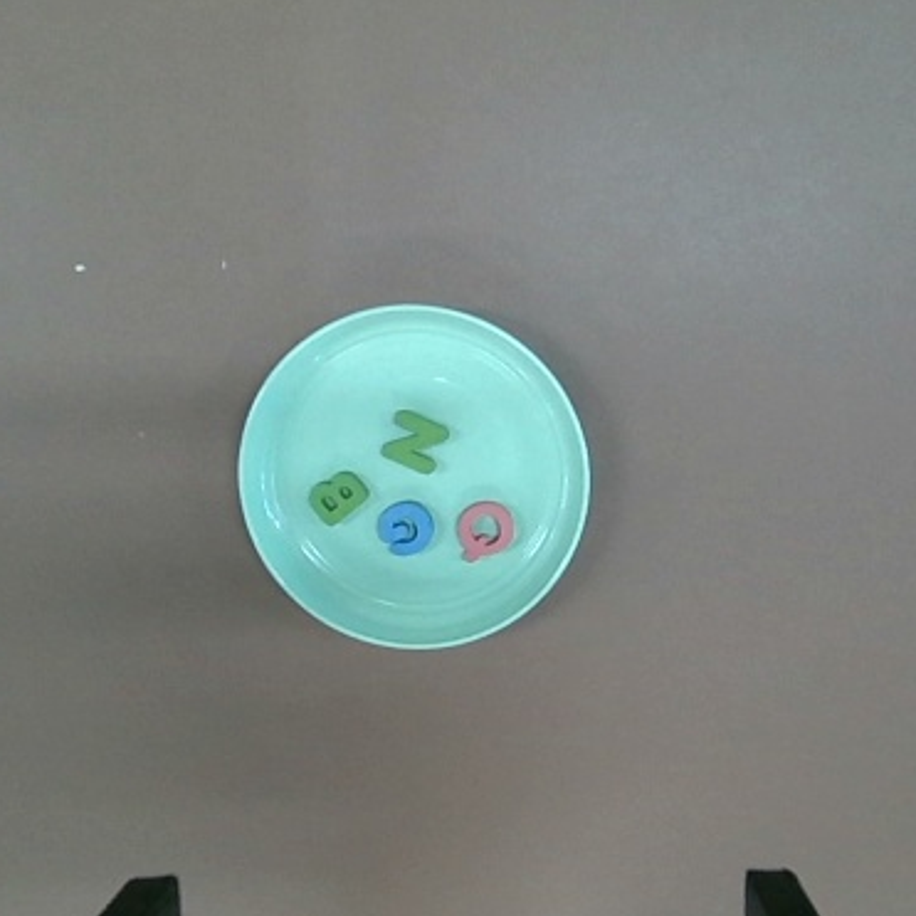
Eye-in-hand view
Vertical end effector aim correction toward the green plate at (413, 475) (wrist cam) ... Up
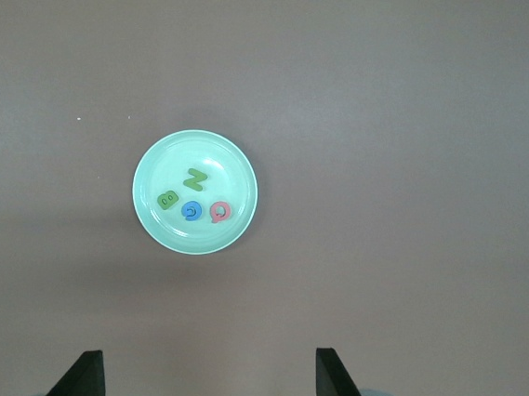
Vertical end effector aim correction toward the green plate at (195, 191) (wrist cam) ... Up
